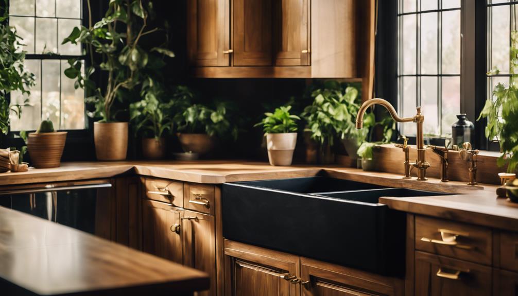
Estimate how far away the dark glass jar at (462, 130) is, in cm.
329.1
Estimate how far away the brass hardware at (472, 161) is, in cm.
304.9
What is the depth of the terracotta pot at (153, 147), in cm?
439.8
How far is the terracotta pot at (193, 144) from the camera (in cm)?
439.5
